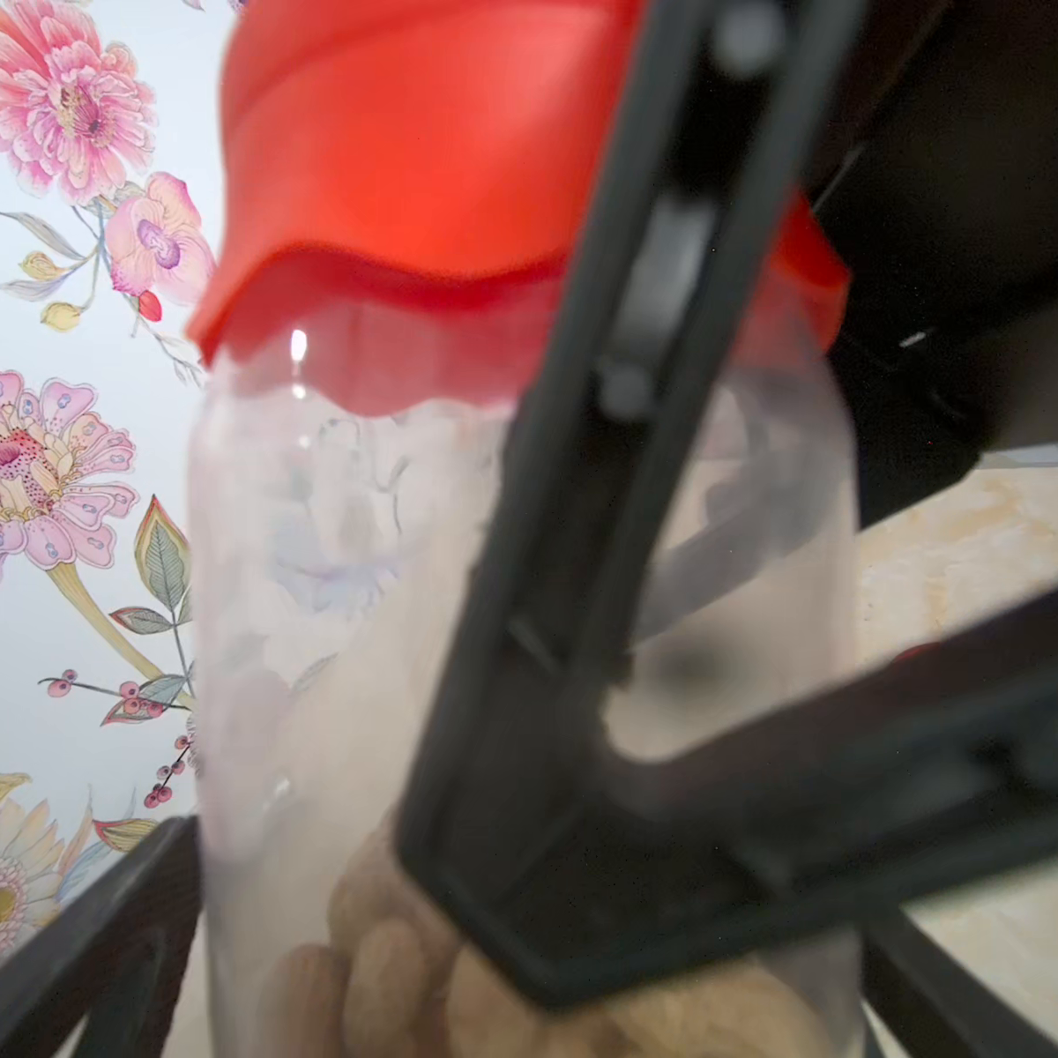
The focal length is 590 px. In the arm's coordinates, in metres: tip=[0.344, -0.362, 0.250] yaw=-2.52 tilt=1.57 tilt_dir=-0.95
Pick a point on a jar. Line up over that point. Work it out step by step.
Jar: pixel (337, 595)
Going straight down, the gripper lands at: (481, 850)
Error right in the picture ≈ 0.002 m
Error up in the picture ≈ -0.004 m
Picture right, in the arm's axes = (cos(yaw), sin(yaw)) = (cos(-2.52), sin(-2.52)) = (-0.813, -0.582)
Picture up, in the arm's axes = (-sin(yaw), cos(yaw)) = (0.582, -0.813)
Move = error right × picture right + error up × picture up = 0.002 × (-0.813, -0.582) + (-0.004) × (0.582, -0.813) = (-0.004, 0.002) m
New position = tip + move = (0.344, -0.362) + (-0.004, 0.002) = (0.340, -0.360) m
Length of the move = √((-0.004)² + 0.002²) = 0.004 m
Lined up before the move (within 0.02 m)? 0.004 < 0.02, so yes
